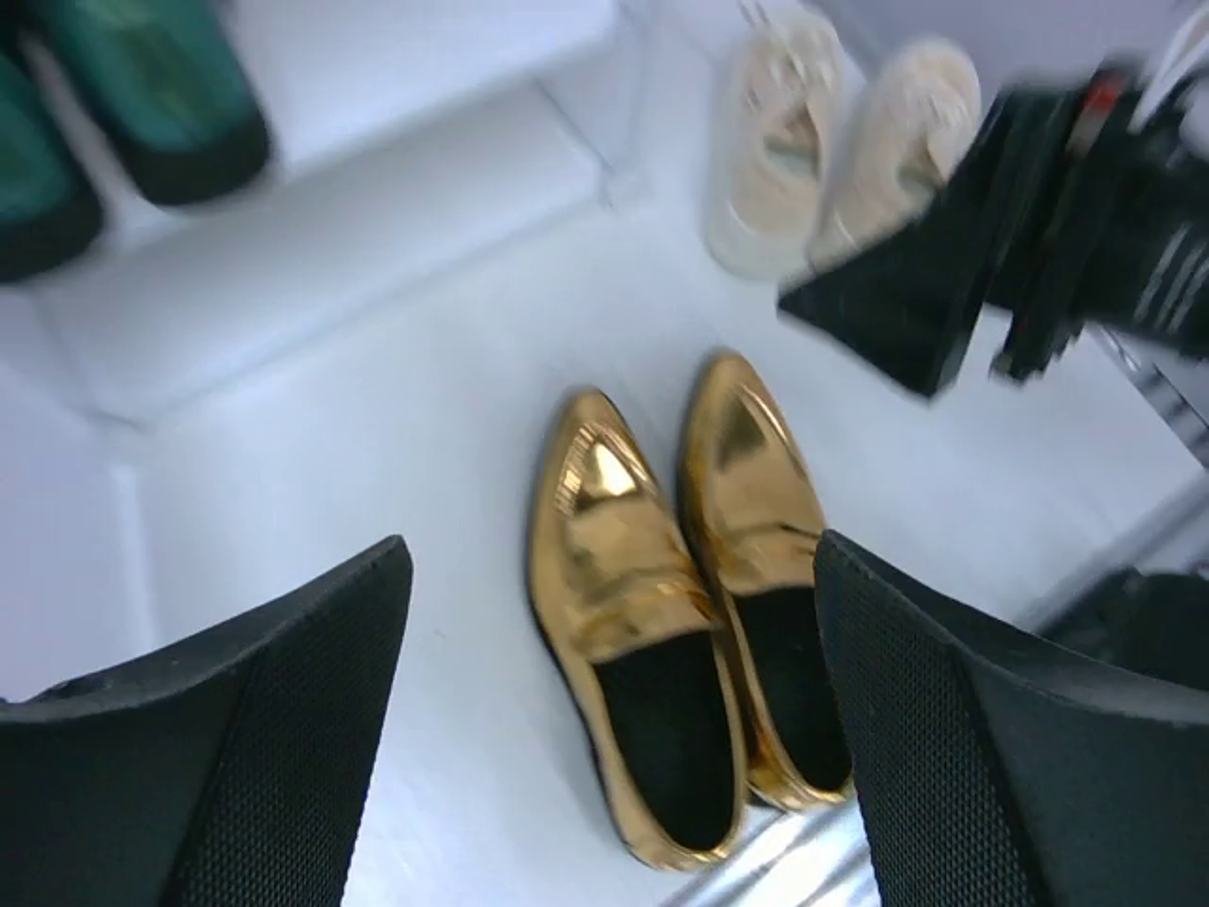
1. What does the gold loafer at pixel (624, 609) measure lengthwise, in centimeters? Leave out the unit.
26.2
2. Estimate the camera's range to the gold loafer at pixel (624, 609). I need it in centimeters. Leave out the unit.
41.3
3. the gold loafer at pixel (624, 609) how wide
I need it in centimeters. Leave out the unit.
9.7
